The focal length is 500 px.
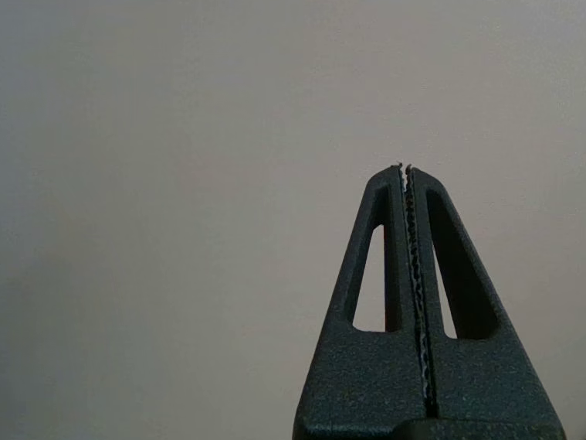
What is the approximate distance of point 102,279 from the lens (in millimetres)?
596

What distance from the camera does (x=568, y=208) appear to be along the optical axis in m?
0.460

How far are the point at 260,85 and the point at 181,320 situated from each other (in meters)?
0.314

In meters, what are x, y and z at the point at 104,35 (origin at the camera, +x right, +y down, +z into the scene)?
(-0.157, -0.155, 0.437)

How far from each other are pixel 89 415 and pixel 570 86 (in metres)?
0.734

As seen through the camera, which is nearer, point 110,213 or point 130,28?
point 130,28

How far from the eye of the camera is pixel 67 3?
0.429 m

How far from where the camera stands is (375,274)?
20.79 inches

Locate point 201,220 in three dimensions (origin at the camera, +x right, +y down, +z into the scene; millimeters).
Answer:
(-93, 0, 529)

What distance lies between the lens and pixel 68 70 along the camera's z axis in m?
0.462

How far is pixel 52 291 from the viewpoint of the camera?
617mm

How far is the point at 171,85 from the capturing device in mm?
451

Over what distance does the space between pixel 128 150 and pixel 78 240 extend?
13.7cm

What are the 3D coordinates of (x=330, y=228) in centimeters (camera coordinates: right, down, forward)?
(4.0, 0.8, 51.0)

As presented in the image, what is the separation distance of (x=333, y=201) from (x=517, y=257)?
0.669ft

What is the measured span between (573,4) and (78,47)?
41.0 centimetres

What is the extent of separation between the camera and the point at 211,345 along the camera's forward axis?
63.3cm

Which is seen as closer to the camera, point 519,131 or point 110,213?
point 519,131

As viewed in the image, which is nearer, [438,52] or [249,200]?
[438,52]

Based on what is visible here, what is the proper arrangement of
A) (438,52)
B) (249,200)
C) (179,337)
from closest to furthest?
1. (438,52)
2. (249,200)
3. (179,337)

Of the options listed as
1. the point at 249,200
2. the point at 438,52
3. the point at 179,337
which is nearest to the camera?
the point at 438,52

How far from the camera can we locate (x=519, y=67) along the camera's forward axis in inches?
15.43

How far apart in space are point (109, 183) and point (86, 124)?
2.47 inches
